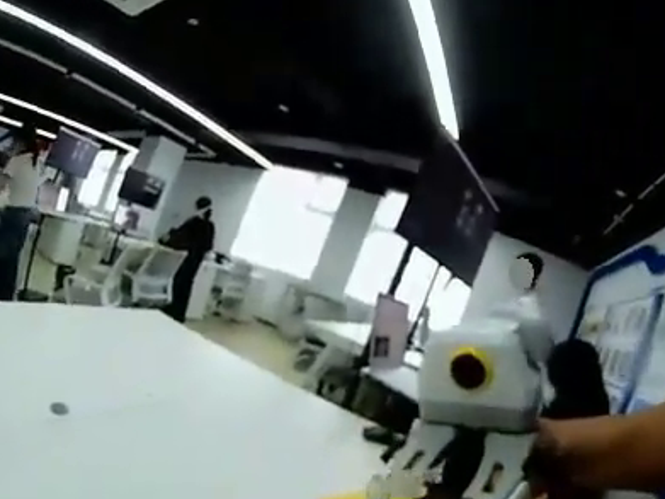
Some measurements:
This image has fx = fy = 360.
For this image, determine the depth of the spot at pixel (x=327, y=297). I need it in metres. 4.42 m
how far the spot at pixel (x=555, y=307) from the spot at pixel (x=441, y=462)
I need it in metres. 4.24 m
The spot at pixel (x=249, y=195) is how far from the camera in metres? 5.39 m
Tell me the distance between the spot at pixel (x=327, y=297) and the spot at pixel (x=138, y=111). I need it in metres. 4.00 m
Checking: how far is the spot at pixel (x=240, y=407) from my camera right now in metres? 0.71 m
